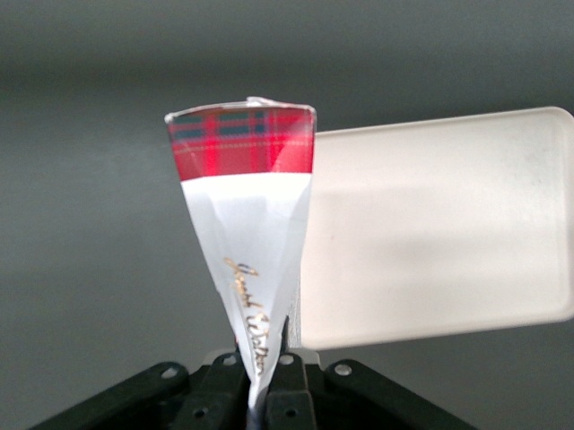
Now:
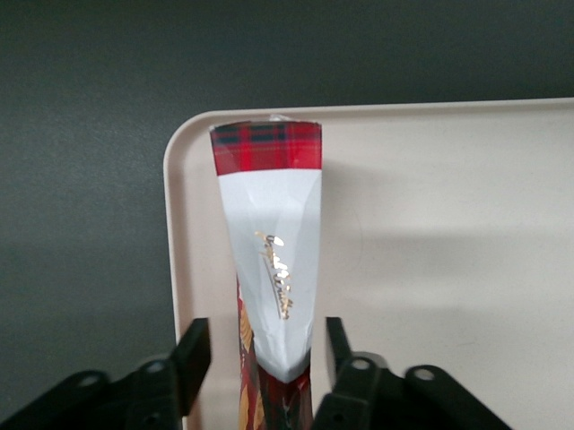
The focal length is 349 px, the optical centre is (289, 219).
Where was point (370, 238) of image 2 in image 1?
[376, 196]
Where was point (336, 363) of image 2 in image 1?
on the gripper
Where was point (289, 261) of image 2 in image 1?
moved
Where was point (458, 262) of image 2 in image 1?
[424, 207]
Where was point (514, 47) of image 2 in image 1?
[448, 89]
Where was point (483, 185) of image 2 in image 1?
[436, 164]
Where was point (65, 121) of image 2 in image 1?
hidden
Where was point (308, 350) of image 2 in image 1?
moved
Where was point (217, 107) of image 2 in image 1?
hidden
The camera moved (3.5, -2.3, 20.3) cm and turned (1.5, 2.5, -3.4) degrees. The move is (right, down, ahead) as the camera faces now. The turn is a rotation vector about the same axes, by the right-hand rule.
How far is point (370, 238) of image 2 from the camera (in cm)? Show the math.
Same point in image 1: (376, 196)
Lens distortion: small
Without the rotation = (376, 196) rotated by (-1.5, -2.5, 3.4) degrees = (361, 210)
Parallax in y = 210 − 238 = -28 px
Pixels from centre = 210 − 219 = -9 px
Depth = (focal length × move down − pixels from centre × move ahead) ÷ parallax = (349 × (-2.3) − (-9) × 20.3) ÷ (-28) = (-802.7 − (-182.7)) ÷ (-28) = -620 ÷ (-28) = 22.1 cm
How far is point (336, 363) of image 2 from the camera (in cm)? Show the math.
Same point in image 1: it moves with the camera, so can't triangulate
Estimated depth ≈ 11.8 cm
